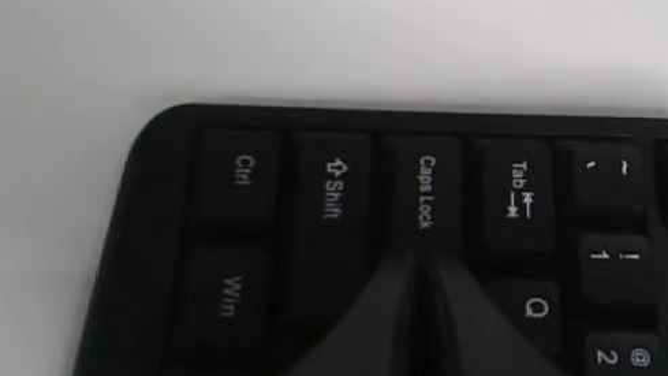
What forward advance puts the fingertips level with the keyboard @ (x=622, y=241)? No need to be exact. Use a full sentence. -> Only counting the approach direction, the keyboard @ (x=622, y=241) is forward of the fingertip plane by 0.02 m.
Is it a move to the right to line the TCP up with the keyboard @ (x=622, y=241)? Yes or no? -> yes
